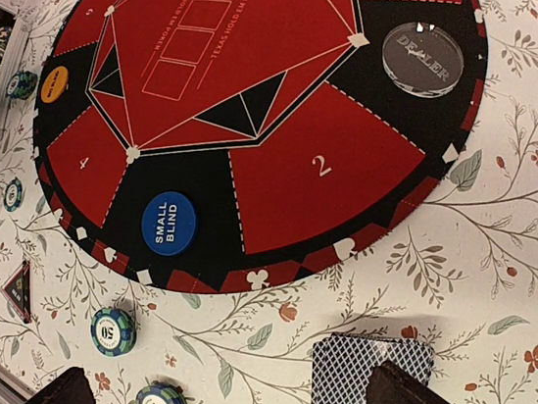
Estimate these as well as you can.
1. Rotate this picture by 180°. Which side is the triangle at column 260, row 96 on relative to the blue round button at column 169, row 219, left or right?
Left.
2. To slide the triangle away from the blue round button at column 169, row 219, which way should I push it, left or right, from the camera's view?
Right.
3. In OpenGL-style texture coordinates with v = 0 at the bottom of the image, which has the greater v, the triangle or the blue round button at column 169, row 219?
The triangle.
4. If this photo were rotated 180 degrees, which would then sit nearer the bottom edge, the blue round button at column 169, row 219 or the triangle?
The triangle.
